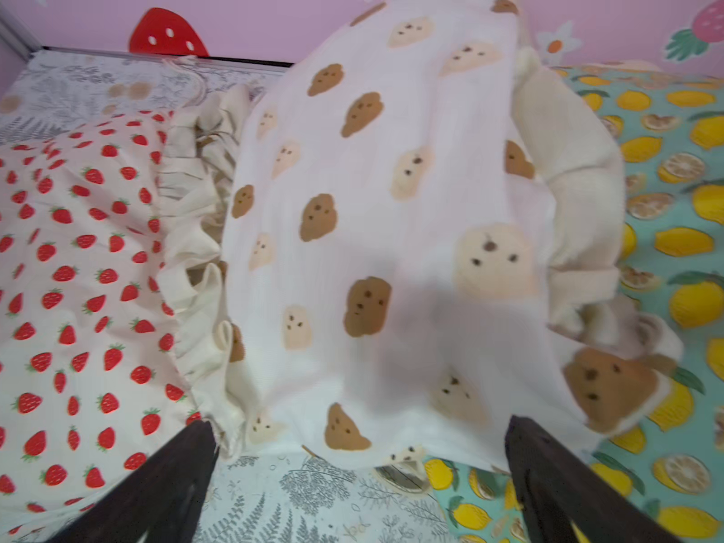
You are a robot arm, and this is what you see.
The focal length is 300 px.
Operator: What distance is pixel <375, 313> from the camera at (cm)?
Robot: Pixel <375, 313> lies at roughly 18.1 cm from the camera.
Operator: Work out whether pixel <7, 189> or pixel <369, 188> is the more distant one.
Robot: In this photo, of pixel <7, 189> and pixel <369, 188>, the more distant one is pixel <7, 189>.
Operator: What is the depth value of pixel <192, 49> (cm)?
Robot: Pixel <192, 49> lies at roughly 54.6 cm from the camera.
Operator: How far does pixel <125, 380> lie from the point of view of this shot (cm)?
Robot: The estimated depth of pixel <125, 380> from the camera is 27.8 cm.
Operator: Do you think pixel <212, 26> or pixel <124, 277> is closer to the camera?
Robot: Comparing pixel <212, 26> and pixel <124, 277>, the smaller distance from the camera belongs to pixel <124, 277>.
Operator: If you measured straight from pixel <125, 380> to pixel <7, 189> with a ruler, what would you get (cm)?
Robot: A straight line from pixel <125, 380> to pixel <7, 189> would be 28.1 cm long.
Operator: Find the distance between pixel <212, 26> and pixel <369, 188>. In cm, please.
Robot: Between pixel <212, 26> and pixel <369, 188>, the distance is 51.7 cm.
